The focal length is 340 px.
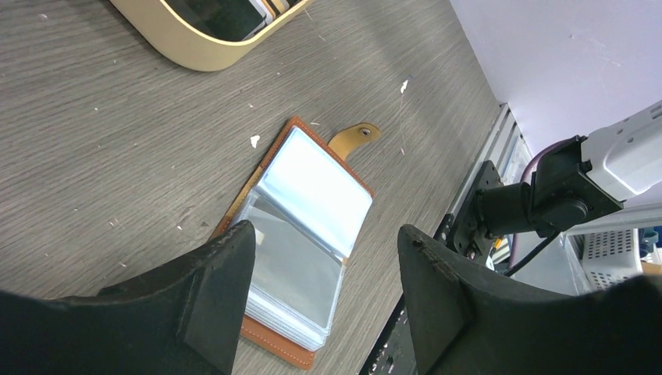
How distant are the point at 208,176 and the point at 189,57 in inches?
2.88

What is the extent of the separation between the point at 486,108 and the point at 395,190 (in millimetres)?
340

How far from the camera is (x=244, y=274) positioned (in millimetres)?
128

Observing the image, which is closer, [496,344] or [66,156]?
[496,344]

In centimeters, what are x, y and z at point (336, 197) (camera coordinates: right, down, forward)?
(0.4, 0.6, 26.9)

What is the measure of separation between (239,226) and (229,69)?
0.157 metres

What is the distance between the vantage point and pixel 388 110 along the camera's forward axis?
372mm

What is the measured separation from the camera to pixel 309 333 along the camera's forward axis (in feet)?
0.710

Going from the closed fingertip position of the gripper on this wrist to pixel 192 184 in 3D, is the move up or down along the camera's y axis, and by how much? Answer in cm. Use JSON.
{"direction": "up", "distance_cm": 2.1}

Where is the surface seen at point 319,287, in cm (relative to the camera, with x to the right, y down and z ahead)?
(-0.8, 6.7, 23.3)

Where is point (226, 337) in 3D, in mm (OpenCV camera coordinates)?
(-33, 47, 107)

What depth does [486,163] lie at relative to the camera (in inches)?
19.58

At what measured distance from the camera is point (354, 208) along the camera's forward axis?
0.916 ft

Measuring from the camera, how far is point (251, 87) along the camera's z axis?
0.254m

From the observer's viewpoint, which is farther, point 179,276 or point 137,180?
point 137,180

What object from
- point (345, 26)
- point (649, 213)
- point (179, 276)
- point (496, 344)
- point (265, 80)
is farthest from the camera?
point (649, 213)

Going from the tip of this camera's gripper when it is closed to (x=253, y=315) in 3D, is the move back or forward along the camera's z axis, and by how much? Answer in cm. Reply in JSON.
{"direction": "forward", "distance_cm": 5.2}

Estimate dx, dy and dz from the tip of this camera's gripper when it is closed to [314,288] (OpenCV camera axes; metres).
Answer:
(-0.008, 0.049, 0.080)

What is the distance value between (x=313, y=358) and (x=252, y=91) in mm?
196

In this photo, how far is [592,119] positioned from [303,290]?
25.22 inches

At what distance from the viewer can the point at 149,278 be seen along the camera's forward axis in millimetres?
84

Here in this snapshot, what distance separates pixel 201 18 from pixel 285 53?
0.090m

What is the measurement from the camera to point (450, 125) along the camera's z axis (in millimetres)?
468

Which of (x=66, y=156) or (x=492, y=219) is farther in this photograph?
(x=492, y=219)

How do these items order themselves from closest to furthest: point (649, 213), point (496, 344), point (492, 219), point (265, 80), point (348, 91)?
1. point (496, 344)
2. point (265, 80)
3. point (348, 91)
4. point (492, 219)
5. point (649, 213)

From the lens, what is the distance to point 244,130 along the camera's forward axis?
9.51 inches

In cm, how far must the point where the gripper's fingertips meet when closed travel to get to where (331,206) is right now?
11.5
